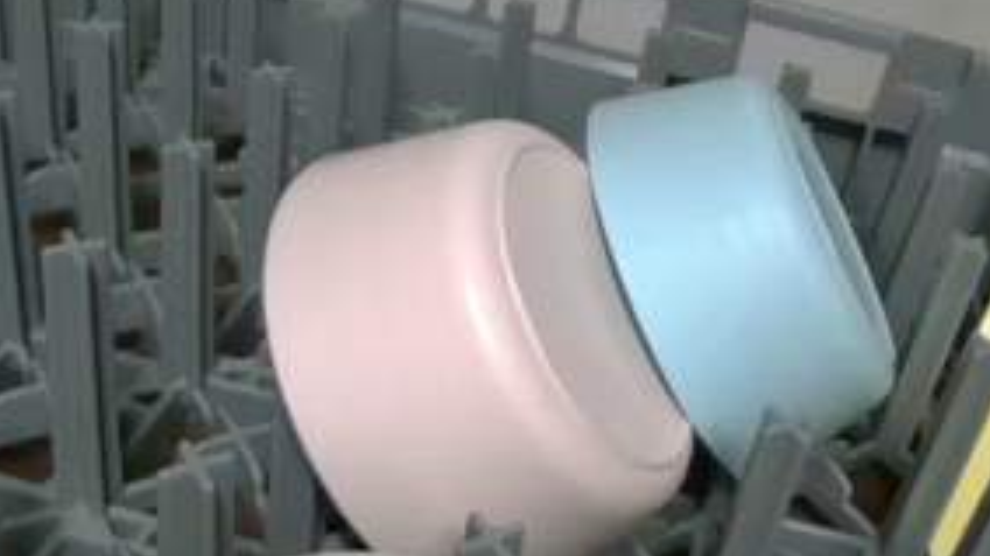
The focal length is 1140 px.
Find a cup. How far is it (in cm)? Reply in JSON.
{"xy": [739, 257], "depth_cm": 27.5}
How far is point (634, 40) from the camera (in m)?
0.502
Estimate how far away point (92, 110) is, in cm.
34.3
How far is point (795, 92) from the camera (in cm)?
45.4
